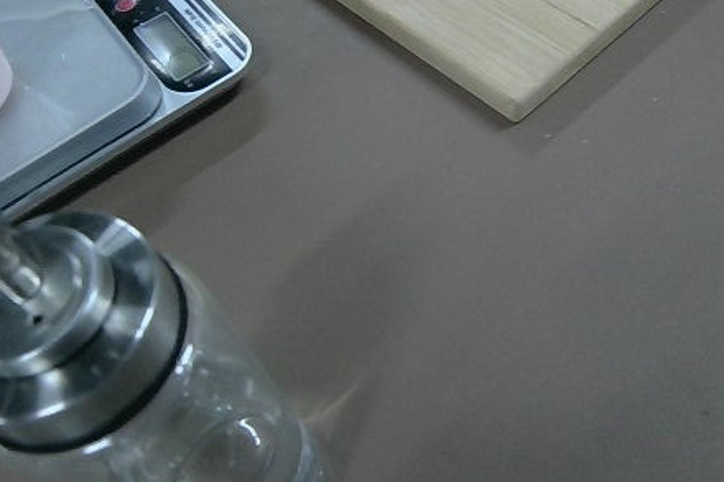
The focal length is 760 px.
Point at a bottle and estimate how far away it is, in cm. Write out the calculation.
Location: (96, 367)
Edges: (32, 475), (153, 251)
Size in pixels = √((153 − 32)² + (475 − 251)²) = 255 px
Physical size ≈ 5.5 cm
Depth = focal length × physical size ÷ size in pixels = 760 × 5.5 ÷ 255 = 16.4 cm
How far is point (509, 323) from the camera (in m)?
0.325
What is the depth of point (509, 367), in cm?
31.4
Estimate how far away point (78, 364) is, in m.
0.155
